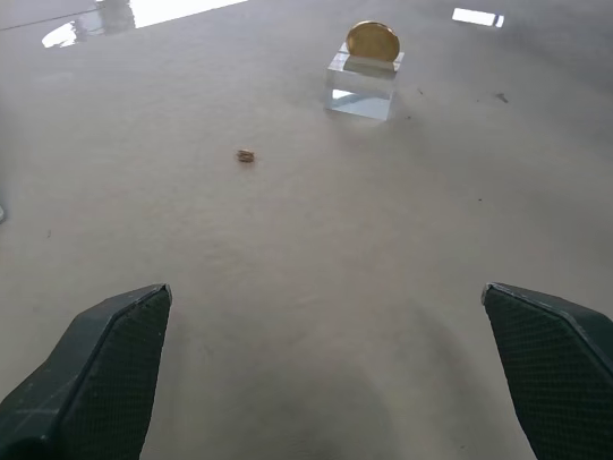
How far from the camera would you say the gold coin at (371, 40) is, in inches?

7.8

